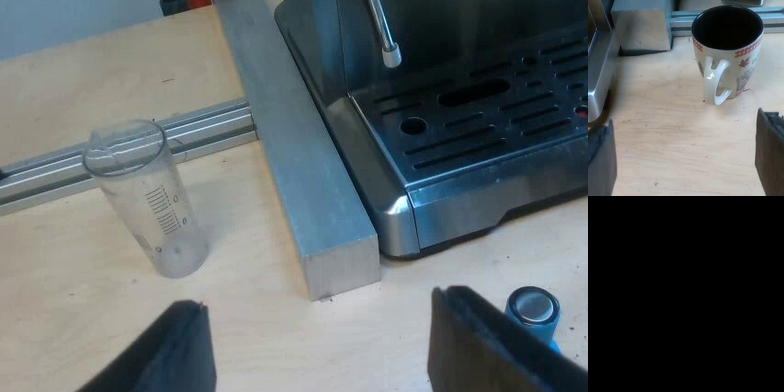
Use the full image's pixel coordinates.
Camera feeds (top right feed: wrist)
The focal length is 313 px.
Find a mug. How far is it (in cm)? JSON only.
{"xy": [741, 67], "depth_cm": 36.0}
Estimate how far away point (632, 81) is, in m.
0.463
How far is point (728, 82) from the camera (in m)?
0.378
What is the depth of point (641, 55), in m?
0.501
